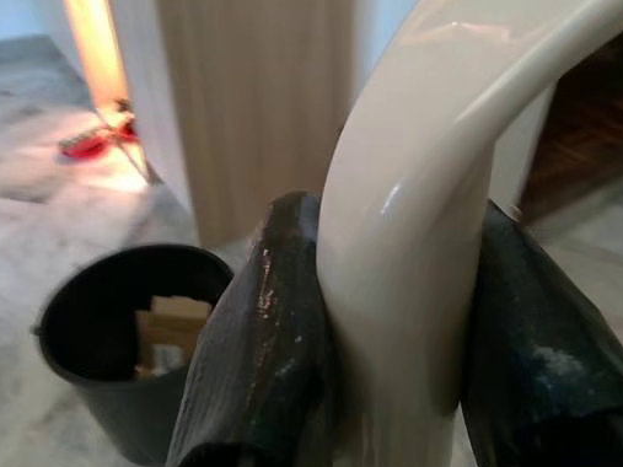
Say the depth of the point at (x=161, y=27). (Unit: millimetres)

882mm

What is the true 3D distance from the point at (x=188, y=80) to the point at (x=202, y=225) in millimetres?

343mm

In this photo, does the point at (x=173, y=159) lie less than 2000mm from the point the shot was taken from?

yes

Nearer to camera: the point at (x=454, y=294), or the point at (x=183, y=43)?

the point at (x=454, y=294)

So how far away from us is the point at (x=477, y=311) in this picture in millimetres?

64mm

